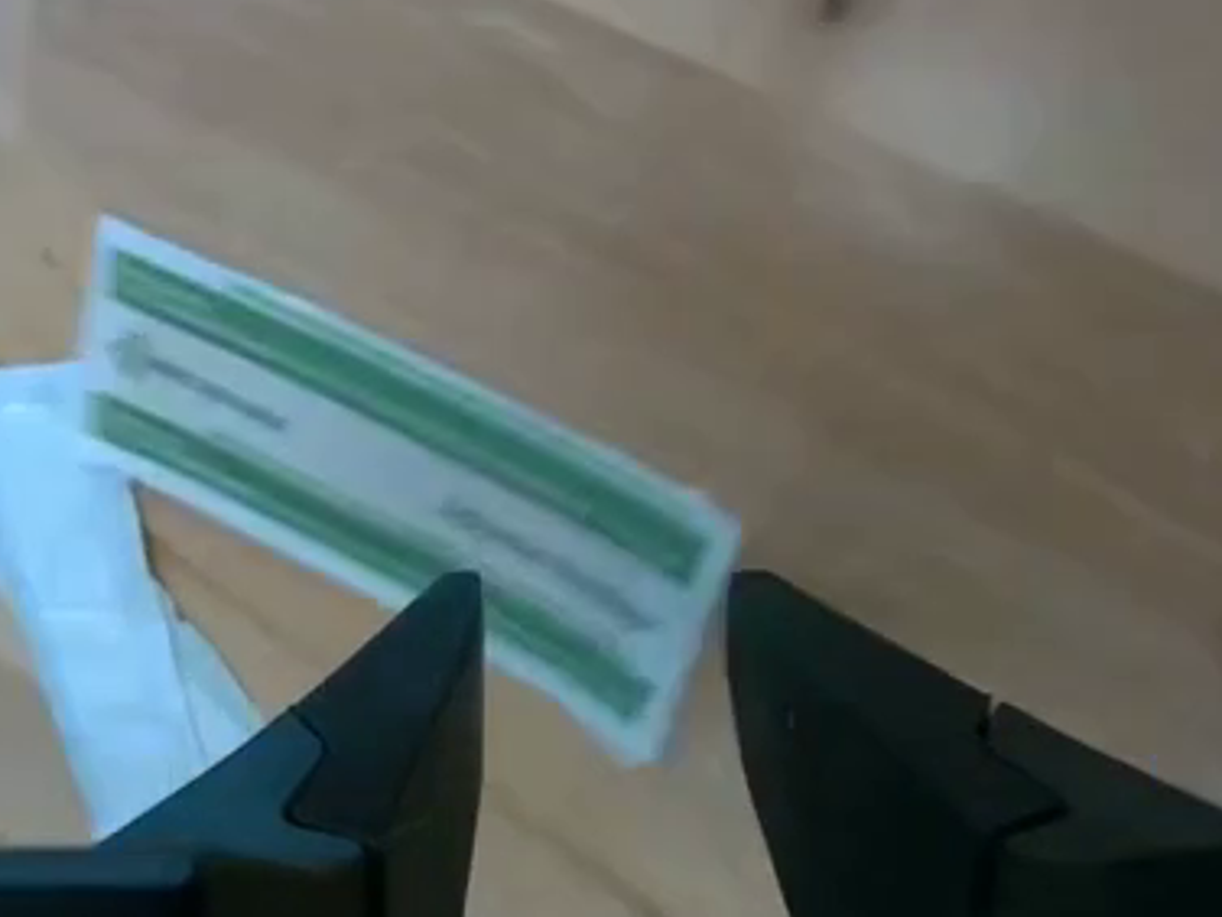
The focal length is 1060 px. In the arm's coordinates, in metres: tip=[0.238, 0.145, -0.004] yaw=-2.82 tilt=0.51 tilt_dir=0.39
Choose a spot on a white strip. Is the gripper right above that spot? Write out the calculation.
White strip: pixel (66, 573)
Going straight down, the gripper lands at: (656, 595)
Gap right in the picture: about -0.096 m
Gap up in the picture: about -0.023 m (measured parallel to the ground, though from here the point appears above the landing spot)
Picture right, in the arm's axes = (cos(yaw), sin(yaw)) = (cos(-2.82), sin(-2.82)) = (-0.949, -0.316)
Picture up, in the arm's axes = (-sin(yaw), cos(yaw)) = (0.316, -0.949)
Move = gap right * picture right + gap up * picture up = -0.096 * (-0.949, -0.316) + (-0.023) * (0.316, -0.949) = (0.084, 0.052) m
Goal = tip + move = (0.238, 0.145) + (0.084, 0.052) = (0.322, 0.197) m
Length of the move = sqrt(0.084^2 + 0.052^2) = 0.099 m
Lined up (within 0.02 m)? 0.099 >= 0.02, so no
